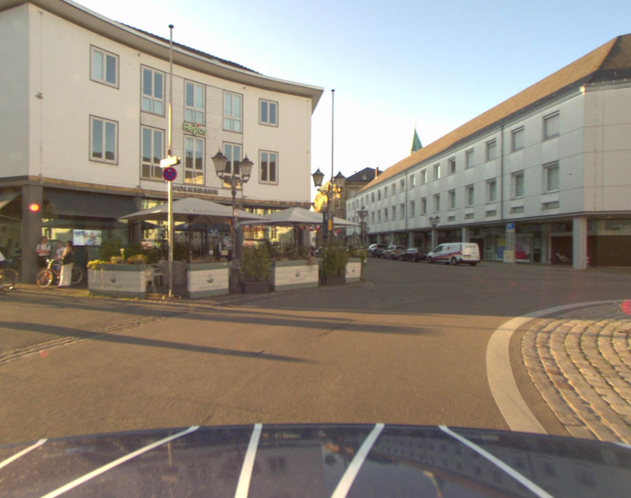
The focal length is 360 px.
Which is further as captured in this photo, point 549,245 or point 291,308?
point 549,245

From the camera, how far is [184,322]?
7472mm

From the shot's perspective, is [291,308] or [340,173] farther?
[340,173]

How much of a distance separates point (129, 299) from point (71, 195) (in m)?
7.33

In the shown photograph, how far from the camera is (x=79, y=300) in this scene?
9.91 meters

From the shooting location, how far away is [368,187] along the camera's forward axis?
74.2 m

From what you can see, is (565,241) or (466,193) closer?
(565,241)

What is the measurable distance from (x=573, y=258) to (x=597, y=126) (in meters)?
9.66

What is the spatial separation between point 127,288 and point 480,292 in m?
11.2

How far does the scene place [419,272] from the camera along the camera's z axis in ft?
72.3

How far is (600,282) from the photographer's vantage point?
17.7m

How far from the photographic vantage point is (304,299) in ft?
36.1

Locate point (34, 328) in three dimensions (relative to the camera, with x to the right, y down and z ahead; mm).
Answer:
(-5599, 1590, 6349)

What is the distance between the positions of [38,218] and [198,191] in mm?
7672

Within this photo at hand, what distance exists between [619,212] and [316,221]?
2083 cm

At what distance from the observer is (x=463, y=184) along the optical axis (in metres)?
38.7

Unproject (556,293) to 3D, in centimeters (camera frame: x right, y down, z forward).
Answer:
(742, 142, 1284)

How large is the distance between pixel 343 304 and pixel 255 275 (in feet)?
9.27

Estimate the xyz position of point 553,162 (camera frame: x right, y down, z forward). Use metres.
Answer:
(16.07, -6.06, 27.96)

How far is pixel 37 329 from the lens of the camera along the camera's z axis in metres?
6.31

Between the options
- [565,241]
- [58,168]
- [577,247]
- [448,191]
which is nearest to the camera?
[58,168]

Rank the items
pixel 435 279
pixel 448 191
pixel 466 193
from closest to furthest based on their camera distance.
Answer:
pixel 435 279
pixel 466 193
pixel 448 191

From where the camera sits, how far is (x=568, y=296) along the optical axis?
12.2m
